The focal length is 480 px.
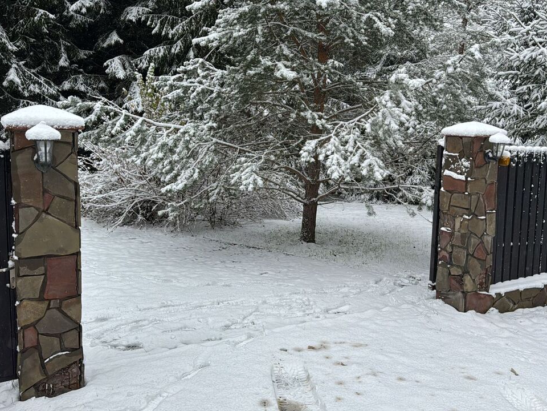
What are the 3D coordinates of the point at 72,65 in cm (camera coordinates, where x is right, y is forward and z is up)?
(-725, 1745, 503)

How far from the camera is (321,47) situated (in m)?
7.93

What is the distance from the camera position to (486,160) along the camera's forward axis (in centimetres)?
465

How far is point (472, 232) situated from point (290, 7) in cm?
419

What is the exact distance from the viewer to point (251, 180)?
6486 mm

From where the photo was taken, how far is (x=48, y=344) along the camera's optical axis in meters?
3.17

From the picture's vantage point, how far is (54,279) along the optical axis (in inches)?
124

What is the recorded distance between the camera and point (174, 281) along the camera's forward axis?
6.15 metres

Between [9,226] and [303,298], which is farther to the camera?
[303,298]

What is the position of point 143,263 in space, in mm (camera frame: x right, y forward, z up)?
(-1929, 7137, -859)

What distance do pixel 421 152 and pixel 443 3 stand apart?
238 cm

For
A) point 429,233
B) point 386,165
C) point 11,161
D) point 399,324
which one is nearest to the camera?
point 11,161

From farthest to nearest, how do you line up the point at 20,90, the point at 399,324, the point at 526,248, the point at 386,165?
the point at 20,90
the point at 386,165
the point at 526,248
the point at 399,324

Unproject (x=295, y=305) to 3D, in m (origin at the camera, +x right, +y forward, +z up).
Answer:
(0.24, 5.09, -1.06)

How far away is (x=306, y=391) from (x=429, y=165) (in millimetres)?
5989

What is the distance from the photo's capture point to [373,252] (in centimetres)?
824

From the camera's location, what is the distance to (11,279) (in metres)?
3.08

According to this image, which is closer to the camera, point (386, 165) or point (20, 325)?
point (20, 325)

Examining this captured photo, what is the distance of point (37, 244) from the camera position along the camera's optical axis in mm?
3070

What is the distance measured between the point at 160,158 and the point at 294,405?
5158 mm

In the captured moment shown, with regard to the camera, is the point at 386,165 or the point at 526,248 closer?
the point at 526,248

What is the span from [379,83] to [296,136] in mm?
1651

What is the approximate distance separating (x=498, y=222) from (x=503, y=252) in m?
0.35
